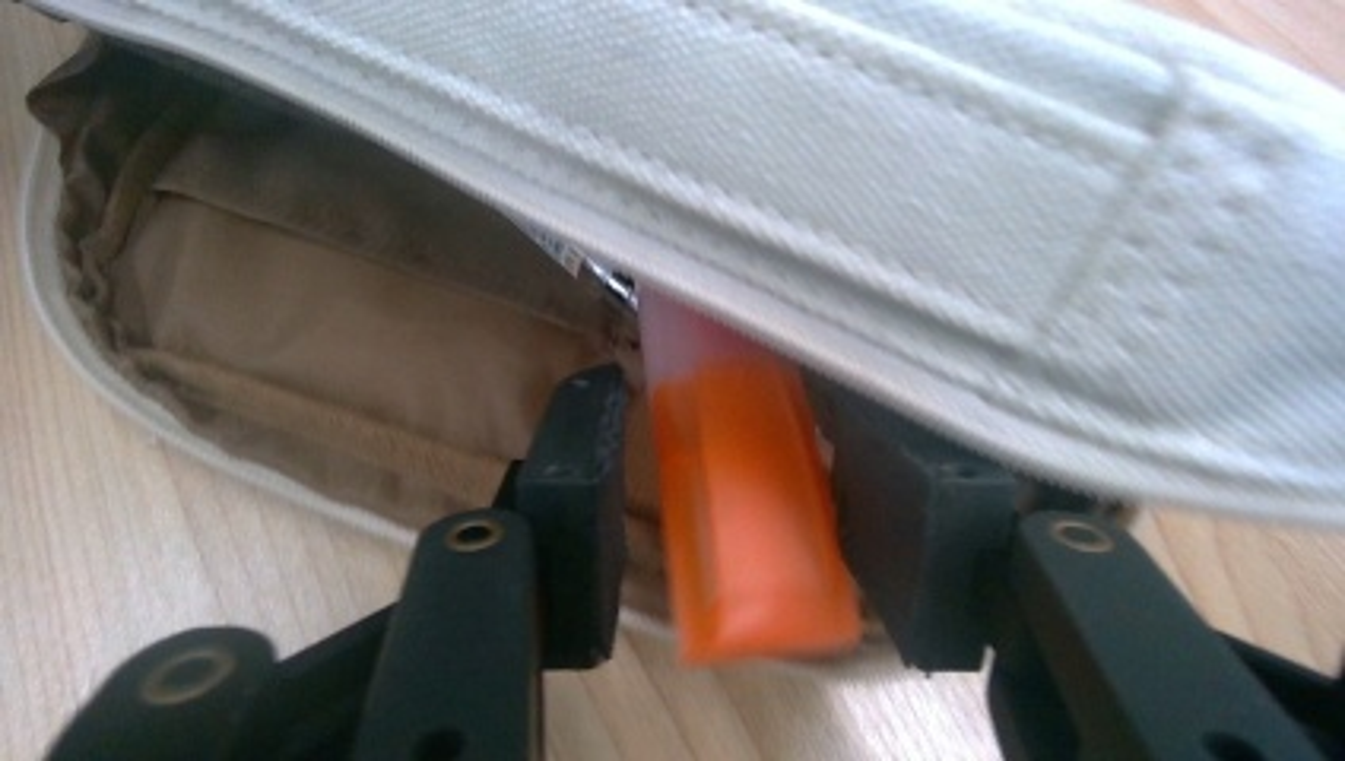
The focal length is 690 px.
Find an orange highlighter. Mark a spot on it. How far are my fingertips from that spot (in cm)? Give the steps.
Where the fingertips would meet: pixel (726, 419), depth ≈ 11.2 cm
Orange highlighter: pixel (762, 591), depth ≈ 7.6 cm
Ahead = object depth - fingertip depth = 7.6 - 11.2 = -3.6 cm
Right of the fingertips ≈ 0.1 cm
Down from the fingertips ≈ 1.7 cm
Distance = √(ahead² + right² + down²) = √((-3.6)² + 0.1² + 1.7²) = 4.0 cm
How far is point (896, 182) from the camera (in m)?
0.068
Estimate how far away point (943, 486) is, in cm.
6.6
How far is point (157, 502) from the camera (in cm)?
13.4
